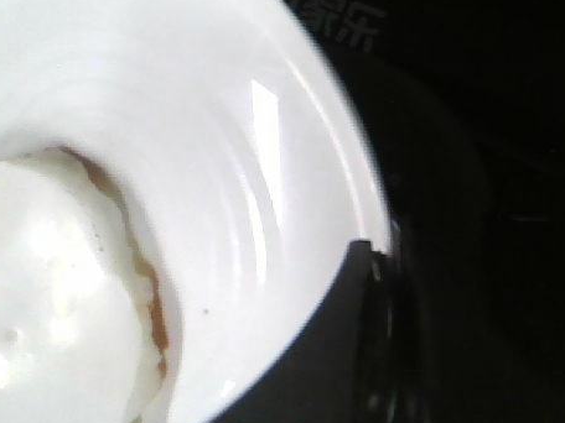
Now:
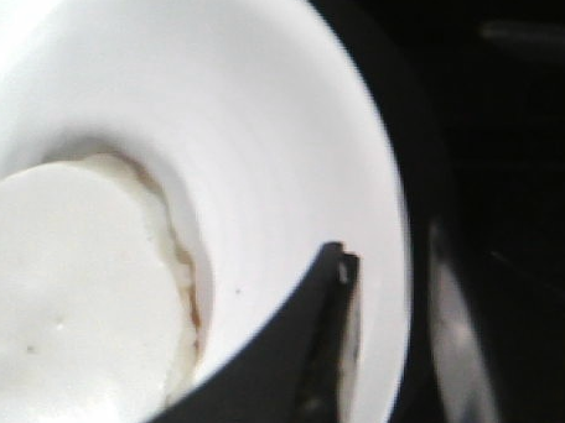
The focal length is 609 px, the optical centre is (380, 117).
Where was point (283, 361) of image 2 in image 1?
on the gripper
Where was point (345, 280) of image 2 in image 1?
on the gripper
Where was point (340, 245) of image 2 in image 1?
on the gripper
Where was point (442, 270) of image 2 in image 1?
on the gripper
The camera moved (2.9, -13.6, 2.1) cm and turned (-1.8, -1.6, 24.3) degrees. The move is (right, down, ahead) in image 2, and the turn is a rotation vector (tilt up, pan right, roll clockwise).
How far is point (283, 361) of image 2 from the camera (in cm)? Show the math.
In image 1: it moves with the camera, so can't triangulate
Depth by eye ~ 7.2 cm
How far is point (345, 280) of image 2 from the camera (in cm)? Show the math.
In image 1: it moves with the camera, so can't triangulate
Depth by eye ~ 9.5 cm
